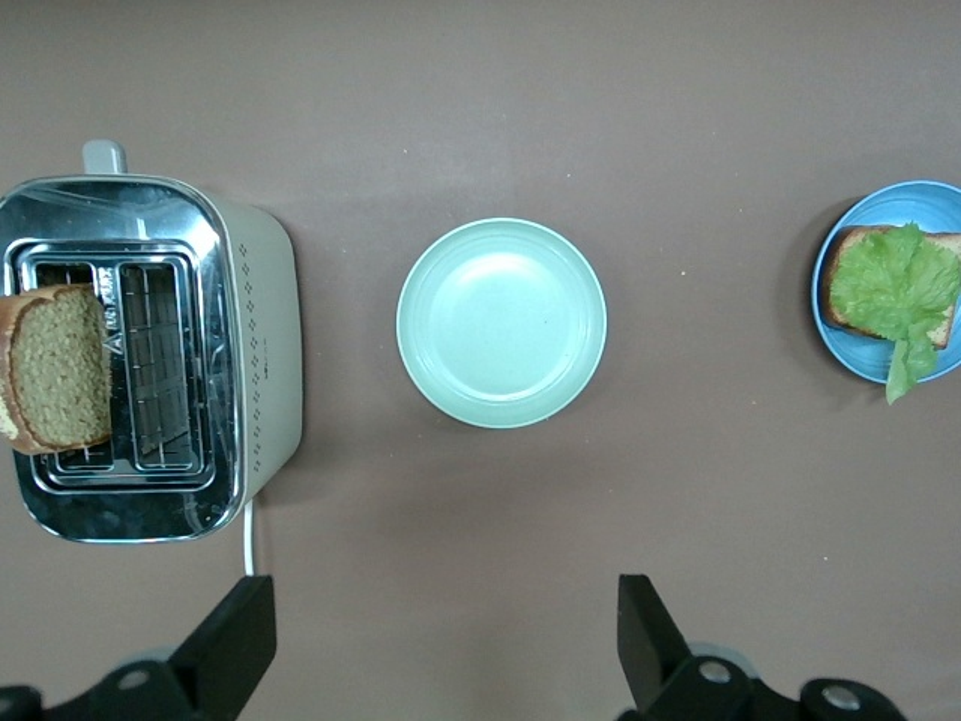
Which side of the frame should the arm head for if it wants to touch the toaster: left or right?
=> Left
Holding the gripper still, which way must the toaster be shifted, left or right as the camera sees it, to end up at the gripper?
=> Right
